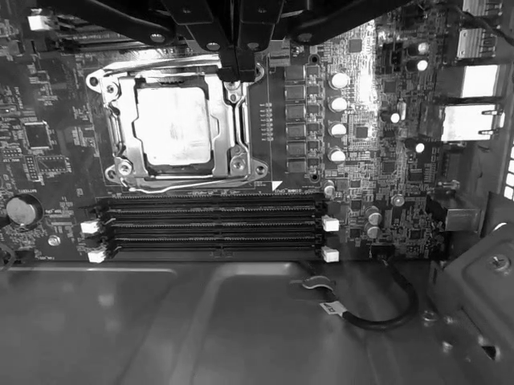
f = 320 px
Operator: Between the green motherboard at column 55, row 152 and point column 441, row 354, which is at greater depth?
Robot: the green motherboard at column 55, row 152
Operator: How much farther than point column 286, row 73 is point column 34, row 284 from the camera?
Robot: around 0.034 metres
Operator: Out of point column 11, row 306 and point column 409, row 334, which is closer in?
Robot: point column 409, row 334
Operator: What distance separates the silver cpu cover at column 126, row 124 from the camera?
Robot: around 0.183 metres
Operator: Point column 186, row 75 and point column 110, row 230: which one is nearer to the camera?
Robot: point column 186, row 75
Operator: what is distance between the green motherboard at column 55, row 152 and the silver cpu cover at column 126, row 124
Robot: around 0.056 metres
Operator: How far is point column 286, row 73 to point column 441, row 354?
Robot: around 0.150 metres
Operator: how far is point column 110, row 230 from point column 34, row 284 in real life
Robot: around 0.059 metres
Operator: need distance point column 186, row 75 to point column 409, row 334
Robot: around 0.172 metres
